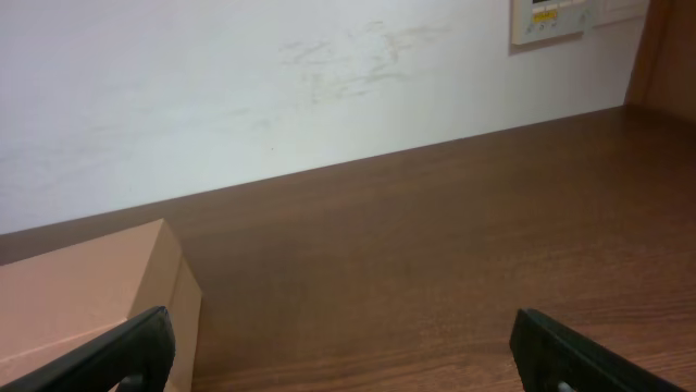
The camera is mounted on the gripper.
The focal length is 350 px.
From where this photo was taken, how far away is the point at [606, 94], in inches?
Approximately 24.3 in.
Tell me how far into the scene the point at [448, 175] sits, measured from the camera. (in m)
It's roughly 0.520 m from the lens.
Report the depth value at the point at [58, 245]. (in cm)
Its depth is about 55.6 cm.
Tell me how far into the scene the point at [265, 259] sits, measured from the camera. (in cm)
I'd estimate 42.3 cm.
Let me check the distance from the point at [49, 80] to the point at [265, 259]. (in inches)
Around 17.4 in, point to point.
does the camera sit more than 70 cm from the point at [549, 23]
no
